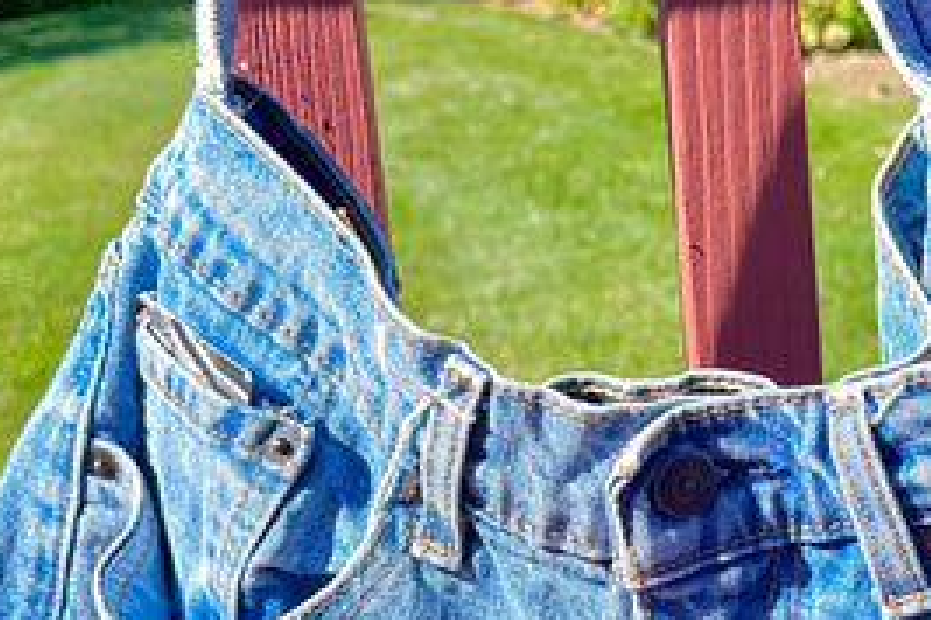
The estimated width of the jeans belt loop at pixel (876, 513) is 10 millimeters.
The denim front pocket at pixel (211, 460) appears at a camera distance of 630 millimeters.
Judging from the image, the jeans belt loop at pixel (876, 513) is about 52 millimeters long.
